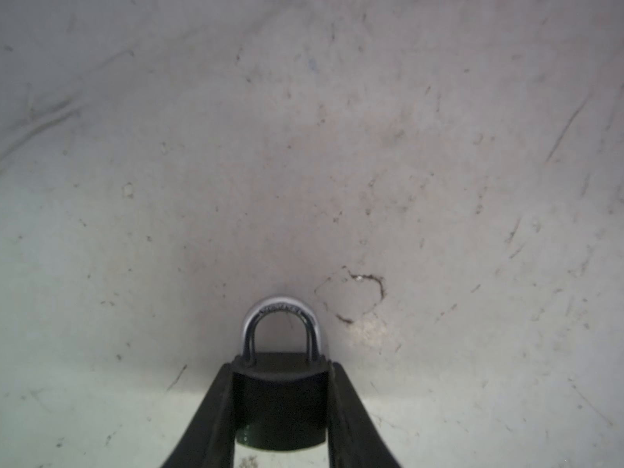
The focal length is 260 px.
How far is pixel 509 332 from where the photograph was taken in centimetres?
10.8

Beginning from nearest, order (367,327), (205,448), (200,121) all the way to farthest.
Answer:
(205,448) < (200,121) < (367,327)

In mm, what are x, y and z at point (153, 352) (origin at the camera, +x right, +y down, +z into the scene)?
(-60, 41, 93)

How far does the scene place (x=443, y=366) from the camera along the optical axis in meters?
0.108

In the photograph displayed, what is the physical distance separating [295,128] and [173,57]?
0.137 ft

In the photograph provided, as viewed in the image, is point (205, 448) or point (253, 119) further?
point (253, 119)

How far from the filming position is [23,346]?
0.283 feet

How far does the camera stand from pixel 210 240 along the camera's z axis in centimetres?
8.7

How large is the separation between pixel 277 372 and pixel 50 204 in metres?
0.091

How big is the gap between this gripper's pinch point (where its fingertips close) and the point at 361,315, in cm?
3.7

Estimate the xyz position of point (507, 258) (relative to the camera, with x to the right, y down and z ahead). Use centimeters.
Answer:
(6.8, 0.8, 10.2)

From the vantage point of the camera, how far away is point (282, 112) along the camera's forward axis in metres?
0.082

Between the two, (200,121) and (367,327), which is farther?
(367,327)

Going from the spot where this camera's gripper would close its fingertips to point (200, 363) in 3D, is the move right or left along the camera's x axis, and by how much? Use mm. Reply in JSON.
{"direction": "left", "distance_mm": 31}

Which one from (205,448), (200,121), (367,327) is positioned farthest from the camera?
(367,327)

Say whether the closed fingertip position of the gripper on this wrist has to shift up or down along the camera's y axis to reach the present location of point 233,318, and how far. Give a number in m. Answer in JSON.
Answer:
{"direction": "up", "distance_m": 0.021}

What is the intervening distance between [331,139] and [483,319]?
0.274 feet

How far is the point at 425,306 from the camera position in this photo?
0.335 feet

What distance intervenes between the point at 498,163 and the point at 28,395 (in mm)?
188

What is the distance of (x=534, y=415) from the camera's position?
4.64 inches

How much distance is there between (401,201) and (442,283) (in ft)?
0.107

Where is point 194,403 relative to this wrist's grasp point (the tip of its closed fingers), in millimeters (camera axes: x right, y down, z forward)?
(-35, 12, 5)

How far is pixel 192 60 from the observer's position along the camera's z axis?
75 millimetres

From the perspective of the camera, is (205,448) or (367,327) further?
(367,327)

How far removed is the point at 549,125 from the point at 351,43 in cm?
6.8

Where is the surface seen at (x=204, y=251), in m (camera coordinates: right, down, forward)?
(-0.038, 0.006, 0.088)

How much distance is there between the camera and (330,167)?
87mm
